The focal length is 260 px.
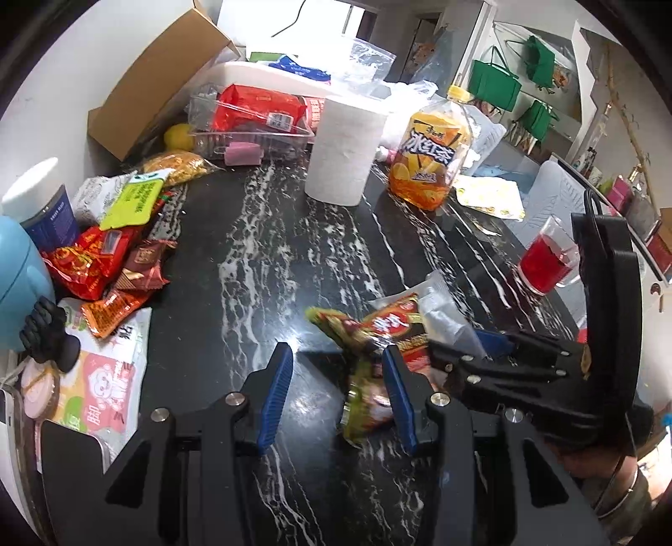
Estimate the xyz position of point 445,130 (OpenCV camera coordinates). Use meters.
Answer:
(0.147, -0.205, 0.275)

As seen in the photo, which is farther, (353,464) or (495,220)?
(495,220)

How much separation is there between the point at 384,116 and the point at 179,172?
25.5cm

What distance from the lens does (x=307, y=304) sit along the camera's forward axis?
8.10 inches

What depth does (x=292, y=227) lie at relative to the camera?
0.265 m

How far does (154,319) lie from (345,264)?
176 millimetres

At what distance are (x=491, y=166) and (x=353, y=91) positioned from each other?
5.042 ft

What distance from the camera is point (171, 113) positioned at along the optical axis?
0.903 feet

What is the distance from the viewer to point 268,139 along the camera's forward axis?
13.13 inches

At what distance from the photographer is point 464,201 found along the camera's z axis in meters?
0.415

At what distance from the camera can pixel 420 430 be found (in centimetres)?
6.6

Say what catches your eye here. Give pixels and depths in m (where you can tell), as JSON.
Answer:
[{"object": "dark marble desk", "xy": [269, 261], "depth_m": 0.226}, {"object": "carton", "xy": [155, 80]}]

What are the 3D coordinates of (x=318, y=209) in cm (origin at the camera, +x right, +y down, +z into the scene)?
(-1.9, -8.9, 29.8)

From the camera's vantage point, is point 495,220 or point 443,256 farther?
point 495,220

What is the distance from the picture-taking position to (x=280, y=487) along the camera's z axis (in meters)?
0.114

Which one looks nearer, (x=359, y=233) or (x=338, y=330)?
(x=338, y=330)

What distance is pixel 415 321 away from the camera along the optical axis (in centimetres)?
15.2

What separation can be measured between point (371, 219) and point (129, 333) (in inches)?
11.19
